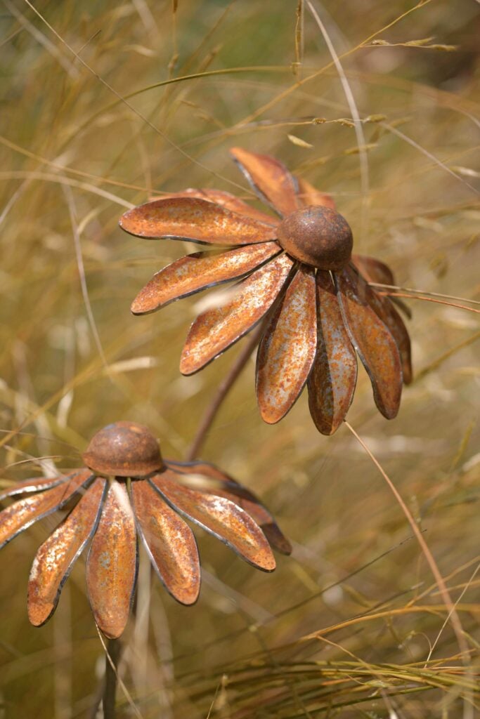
**Question:** Report the depth value at pixel (348, 345).
a. 0.247 meters b. 0.502 meters
**Answer:** b

**Question:** How far away from the viewer does the rusty metal stem near (222, 393) sit?
a. 0.575 meters b. 0.166 meters c. 0.309 meters d. 0.089 meters
**Answer:** a

**Question:** How far away does the metal flower sculpture near (282, 292) sit from the point where this was shot?
a. 0.509 meters b. 1.363 meters c. 0.833 meters
**Answer:** a

**Question:** From the camera, how far is the rusted petal near (330, 361)?
a. 0.963 meters b. 1.874 meters c. 0.495 meters
**Answer:** c

